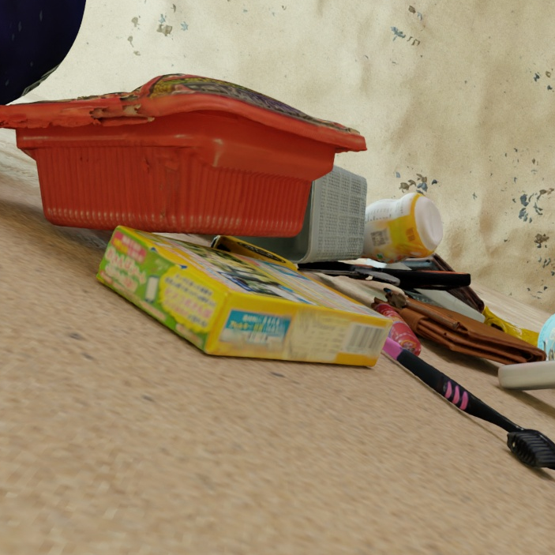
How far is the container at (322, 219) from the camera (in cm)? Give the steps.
Endpoints: (264, 249), (361, 176)
Physical size: about 10.7 cm
Apparent size = sqrt((361 - 264)^2 + (249 - 176)^2) = 121 px
Focal length: about 720 px
Depth = focal length * physical size / apparent size = 720 * 10.7 / 121 = 63.7 cm
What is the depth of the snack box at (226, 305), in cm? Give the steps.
Endpoints: (97, 271), (383, 344)
Physical size: about 15.5 cm
Apparent size = sqrt((383 - 97)^2 + (344 - 271)^2) = 295 px
Depth = focal length * physical size / apparent size = 720 * 15.5 / 295 = 37.8 cm
